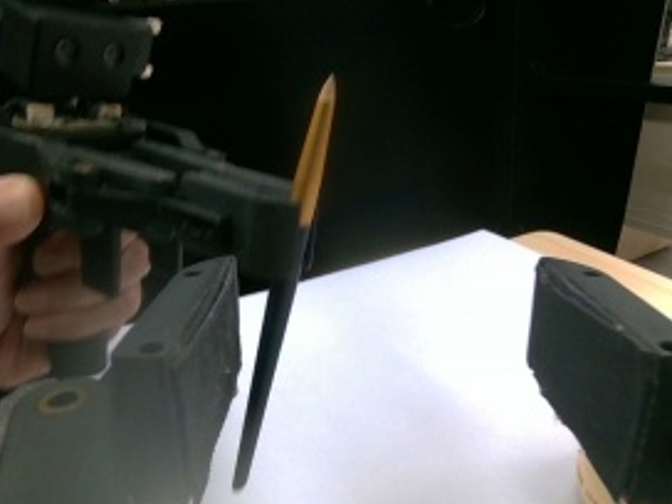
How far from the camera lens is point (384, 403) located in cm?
39.6

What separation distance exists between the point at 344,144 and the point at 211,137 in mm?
352

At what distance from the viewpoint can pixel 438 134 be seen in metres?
1.546

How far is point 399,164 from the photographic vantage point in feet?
4.957

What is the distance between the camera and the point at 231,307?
0.104 metres

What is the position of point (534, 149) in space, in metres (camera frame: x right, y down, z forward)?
(0.569, -0.293, 1.530)

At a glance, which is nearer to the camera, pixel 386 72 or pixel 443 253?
pixel 443 253

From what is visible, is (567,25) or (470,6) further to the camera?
(470,6)

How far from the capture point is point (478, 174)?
1.662 m

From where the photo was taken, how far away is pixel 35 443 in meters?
0.061

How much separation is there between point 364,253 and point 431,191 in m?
0.275

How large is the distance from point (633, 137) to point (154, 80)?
1107mm

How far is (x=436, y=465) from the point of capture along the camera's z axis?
1.106 feet

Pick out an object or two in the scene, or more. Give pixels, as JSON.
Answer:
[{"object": "pen", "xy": [285, 305]}]

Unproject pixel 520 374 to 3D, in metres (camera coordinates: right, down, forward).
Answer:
(0.143, 0.095, 0.413)

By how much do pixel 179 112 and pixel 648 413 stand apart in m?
1.242

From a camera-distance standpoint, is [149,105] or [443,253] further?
[149,105]

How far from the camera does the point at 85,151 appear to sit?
0.177 metres
